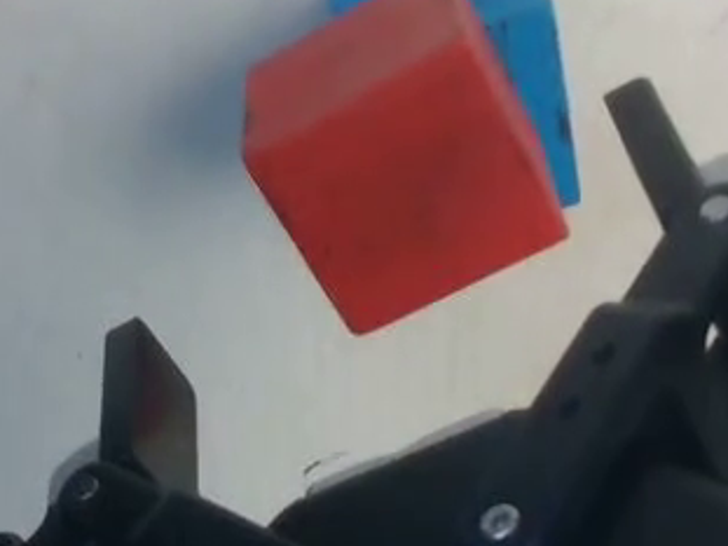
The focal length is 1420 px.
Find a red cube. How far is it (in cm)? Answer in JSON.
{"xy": [392, 146], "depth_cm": 27.7}
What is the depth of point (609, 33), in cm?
36.6
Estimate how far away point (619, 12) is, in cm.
36.3
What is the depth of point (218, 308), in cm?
41.8
